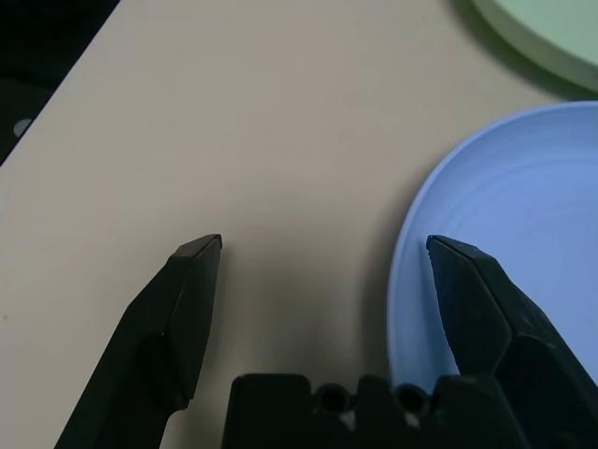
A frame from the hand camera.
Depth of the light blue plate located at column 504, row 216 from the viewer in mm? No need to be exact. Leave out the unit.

151

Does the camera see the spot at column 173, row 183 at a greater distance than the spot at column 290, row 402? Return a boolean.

true

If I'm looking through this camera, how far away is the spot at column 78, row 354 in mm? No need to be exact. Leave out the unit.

130

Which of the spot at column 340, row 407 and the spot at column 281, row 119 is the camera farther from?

spot at column 281, row 119

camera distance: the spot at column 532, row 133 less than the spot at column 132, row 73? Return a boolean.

true

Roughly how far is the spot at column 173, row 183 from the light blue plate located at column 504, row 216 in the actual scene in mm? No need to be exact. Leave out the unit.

142

